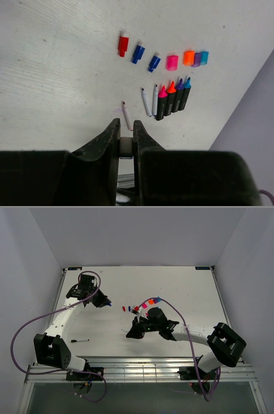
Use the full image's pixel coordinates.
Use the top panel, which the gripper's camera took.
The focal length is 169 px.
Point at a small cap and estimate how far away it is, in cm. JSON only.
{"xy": [125, 147], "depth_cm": 11.8}
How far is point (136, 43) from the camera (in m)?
0.31
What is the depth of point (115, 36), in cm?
28.4
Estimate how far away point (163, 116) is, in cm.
44.6
